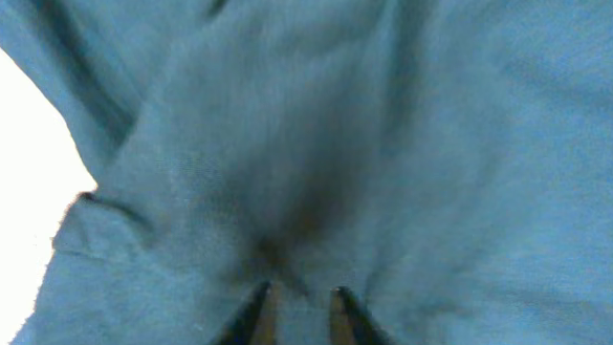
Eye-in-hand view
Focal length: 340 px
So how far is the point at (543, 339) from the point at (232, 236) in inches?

approximately 5.4 inches

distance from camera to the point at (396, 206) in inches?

approximately 5.8 inches

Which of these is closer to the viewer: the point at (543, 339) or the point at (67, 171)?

the point at (543, 339)

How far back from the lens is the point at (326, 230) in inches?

approximately 5.9 inches

